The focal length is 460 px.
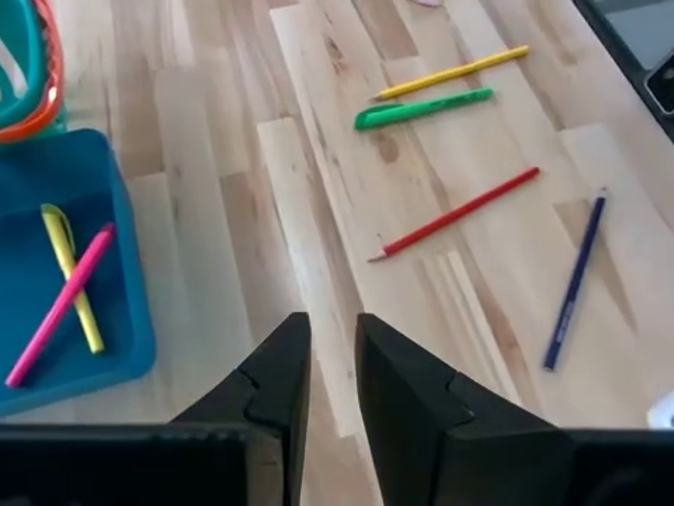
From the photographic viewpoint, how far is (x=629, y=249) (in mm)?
397

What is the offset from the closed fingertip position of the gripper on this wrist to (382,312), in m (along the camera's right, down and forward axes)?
(0.034, 0.026, 0.249)

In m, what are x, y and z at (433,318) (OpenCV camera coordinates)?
(0.074, 0.051, 0.361)

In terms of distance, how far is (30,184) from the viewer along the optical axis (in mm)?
348

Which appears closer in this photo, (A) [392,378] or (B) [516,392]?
(A) [392,378]

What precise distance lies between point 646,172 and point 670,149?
3.7 centimetres

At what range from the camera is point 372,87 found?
44.8 cm

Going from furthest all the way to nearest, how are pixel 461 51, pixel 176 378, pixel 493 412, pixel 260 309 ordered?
pixel 461 51
pixel 260 309
pixel 176 378
pixel 493 412

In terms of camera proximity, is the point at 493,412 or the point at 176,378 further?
the point at 176,378

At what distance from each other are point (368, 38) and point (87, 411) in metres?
0.429

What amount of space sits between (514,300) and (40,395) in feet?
1.166

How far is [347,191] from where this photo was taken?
0.400 m

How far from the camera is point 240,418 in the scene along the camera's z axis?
0.060m

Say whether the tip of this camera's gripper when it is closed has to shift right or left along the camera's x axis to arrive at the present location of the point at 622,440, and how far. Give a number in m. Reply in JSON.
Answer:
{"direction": "right", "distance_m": 0.021}

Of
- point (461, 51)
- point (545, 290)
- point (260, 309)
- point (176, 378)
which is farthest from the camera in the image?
point (461, 51)

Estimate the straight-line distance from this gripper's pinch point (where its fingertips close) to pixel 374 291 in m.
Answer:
0.257

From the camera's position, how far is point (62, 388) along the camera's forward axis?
29.0 cm

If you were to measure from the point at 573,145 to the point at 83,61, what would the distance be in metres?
0.484

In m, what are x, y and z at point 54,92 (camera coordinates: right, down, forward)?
(-0.211, -0.120, 0.321)

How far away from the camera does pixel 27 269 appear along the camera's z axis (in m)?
0.347

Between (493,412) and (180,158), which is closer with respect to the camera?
(493,412)

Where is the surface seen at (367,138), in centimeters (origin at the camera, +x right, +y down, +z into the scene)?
(2.7, -10.5, 42.4)

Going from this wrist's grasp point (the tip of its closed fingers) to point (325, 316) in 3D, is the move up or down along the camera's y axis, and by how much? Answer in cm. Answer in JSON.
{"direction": "down", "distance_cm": 3.0}

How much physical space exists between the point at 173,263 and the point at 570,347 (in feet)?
1.040

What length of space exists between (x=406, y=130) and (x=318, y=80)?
3.97 inches

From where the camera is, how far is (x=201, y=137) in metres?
0.413

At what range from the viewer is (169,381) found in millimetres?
324
